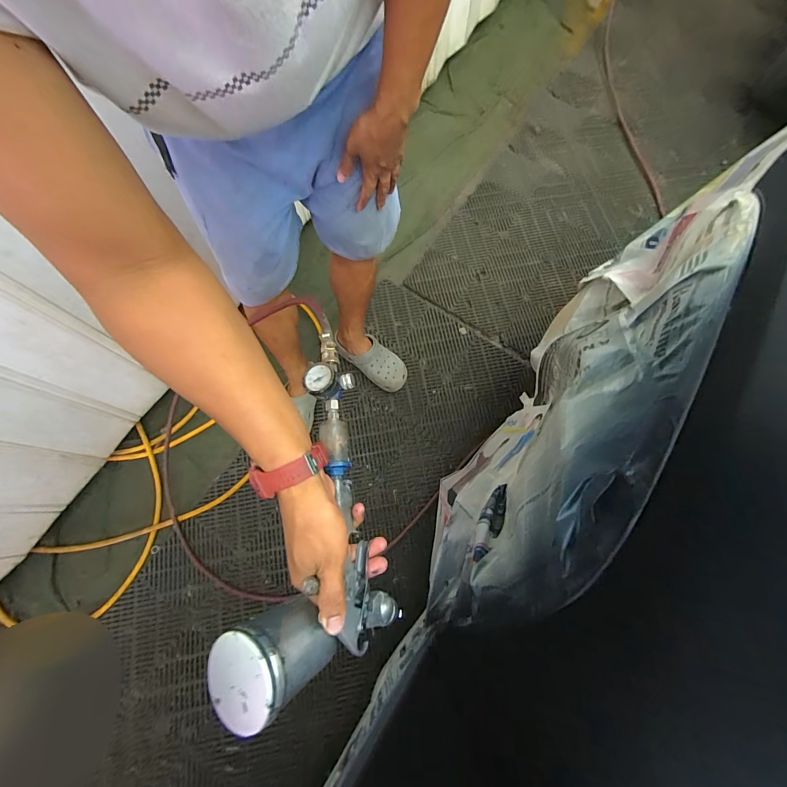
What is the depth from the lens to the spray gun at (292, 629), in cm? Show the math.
Edges: (351, 375), (229, 731)
Physical size across the view ≈ 41.8 cm
Apparent size = √((351 - 229)² + (731 - 375)²) = 376 px
Focal length ≈ 350 px
Distance = focal length · physical size / apparent size = 350 · 41.8 / 376 = 38.9 cm
